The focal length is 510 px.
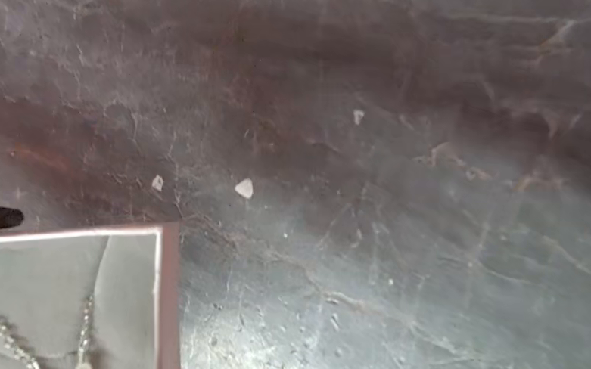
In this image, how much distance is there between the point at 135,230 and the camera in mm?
112

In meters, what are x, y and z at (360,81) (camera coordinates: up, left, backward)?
(0.042, -0.025, -0.234)

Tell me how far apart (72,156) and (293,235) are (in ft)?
0.440

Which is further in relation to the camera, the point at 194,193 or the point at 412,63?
the point at 194,193

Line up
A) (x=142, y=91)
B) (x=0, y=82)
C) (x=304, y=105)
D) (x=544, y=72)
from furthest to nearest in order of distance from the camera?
(x=0, y=82), (x=142, y=91), (x=304, y=105), (x=544, y=72)

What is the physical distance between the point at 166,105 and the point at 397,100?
0.363 ft

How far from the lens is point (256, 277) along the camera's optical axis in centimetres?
24.6

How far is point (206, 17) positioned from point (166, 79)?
1.40 inches

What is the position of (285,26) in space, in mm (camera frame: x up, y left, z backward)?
(69, 6, -242)

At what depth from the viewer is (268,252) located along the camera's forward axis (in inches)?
9.65

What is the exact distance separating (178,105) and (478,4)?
0.136m

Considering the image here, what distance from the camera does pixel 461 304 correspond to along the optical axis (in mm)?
226

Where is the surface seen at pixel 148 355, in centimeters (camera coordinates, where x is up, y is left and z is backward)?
(-3.7, 3.4, -11.5)

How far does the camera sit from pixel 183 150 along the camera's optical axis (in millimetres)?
256

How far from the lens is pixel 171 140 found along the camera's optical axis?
25.8cm

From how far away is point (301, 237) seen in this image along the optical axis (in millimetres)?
241

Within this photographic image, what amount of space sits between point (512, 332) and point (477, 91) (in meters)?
0.087

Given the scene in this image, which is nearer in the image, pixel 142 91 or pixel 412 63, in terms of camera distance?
pixel 412 63

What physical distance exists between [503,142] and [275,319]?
116 mm

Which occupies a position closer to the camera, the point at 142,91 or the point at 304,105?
the point at 304,105

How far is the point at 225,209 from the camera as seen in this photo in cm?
25.0

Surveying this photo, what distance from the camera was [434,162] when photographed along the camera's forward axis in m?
0.227

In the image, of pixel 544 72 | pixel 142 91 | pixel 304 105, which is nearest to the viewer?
pixel 544 72
